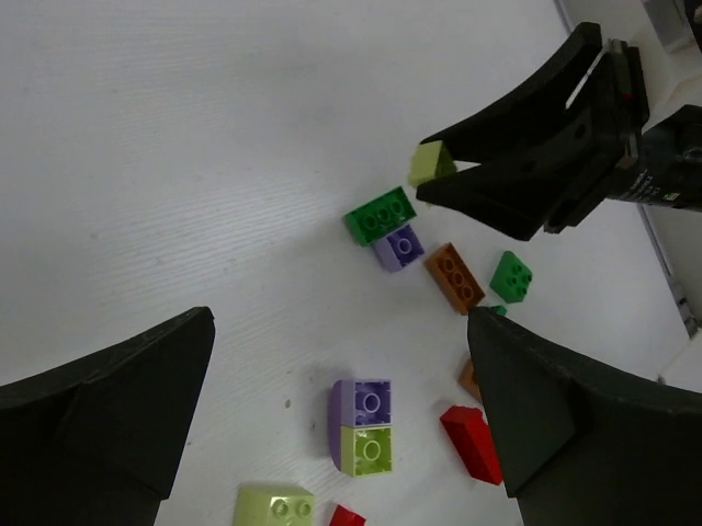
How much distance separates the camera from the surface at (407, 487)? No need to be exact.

It's 35 cm away.

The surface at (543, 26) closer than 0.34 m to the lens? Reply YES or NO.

NO

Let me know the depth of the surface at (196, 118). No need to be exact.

Depth: 32 cm.

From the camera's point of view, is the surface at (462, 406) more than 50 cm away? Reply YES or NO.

NO

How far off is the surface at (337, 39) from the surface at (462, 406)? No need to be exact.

Around 36 cm.

